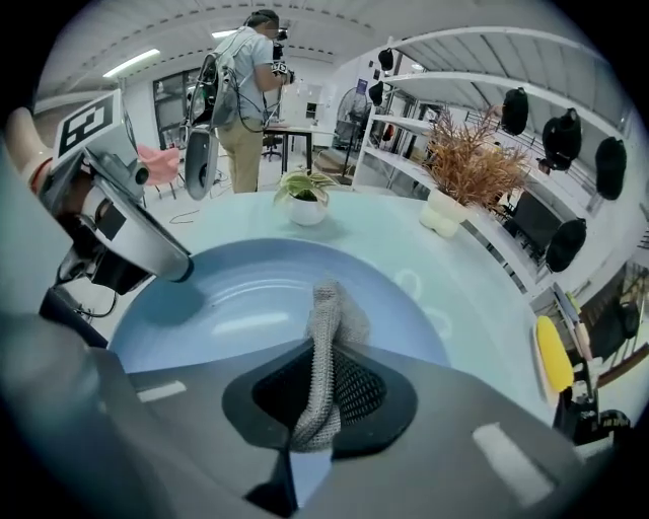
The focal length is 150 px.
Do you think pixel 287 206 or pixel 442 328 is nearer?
pixel 442 328

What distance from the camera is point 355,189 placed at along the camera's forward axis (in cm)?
176.7

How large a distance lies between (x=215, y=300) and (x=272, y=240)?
0.247ft

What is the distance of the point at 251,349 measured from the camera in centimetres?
10.3

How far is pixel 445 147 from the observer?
18.7 cm

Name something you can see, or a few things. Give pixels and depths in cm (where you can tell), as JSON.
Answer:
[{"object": "ceiling light", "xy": [133, 61]}, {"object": "plate", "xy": [238, 304], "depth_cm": 12.2}]

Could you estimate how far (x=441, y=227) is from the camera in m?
0.268

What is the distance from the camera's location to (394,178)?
1.994 m

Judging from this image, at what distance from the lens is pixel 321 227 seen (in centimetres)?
22.3

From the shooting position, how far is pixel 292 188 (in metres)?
0.160

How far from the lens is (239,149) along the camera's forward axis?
0.775 m

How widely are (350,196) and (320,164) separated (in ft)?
8.492

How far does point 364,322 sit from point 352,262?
2.19 inches

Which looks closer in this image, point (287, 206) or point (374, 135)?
point (287, 206)

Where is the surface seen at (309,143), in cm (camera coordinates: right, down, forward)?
(-12.3, -109.9, 120.7)

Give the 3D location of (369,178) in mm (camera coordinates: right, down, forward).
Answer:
(706, -1261, 2100)

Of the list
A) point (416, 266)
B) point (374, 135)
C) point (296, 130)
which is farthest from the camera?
point (374, 135)

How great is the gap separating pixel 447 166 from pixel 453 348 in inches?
11.43
